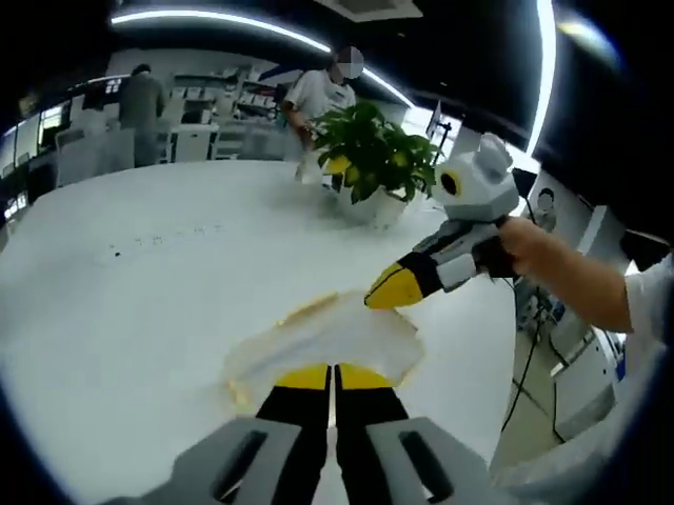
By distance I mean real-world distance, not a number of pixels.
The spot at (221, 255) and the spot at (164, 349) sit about 19.0 cm from each other.
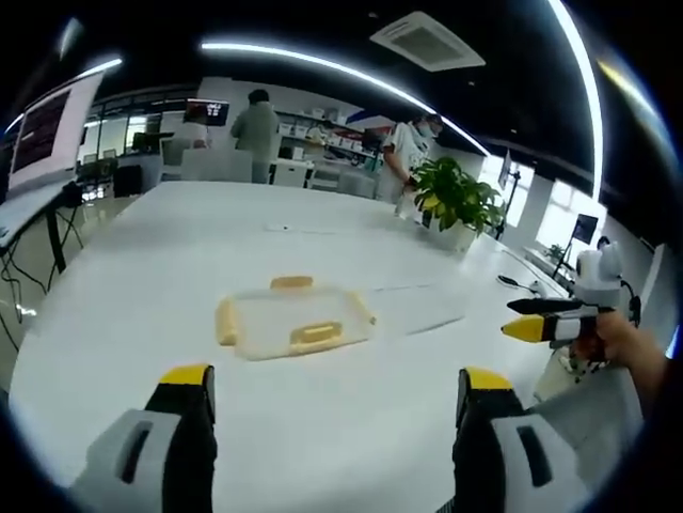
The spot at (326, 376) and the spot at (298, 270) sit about 21.1 cm from each other.
